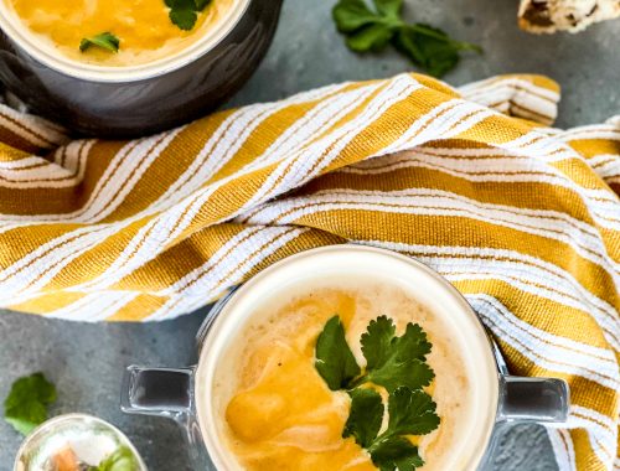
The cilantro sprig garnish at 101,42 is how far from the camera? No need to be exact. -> 68 cm
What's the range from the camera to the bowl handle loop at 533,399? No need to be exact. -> 65 cm
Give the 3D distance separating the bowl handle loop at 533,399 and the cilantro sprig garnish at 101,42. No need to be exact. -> 22 cm
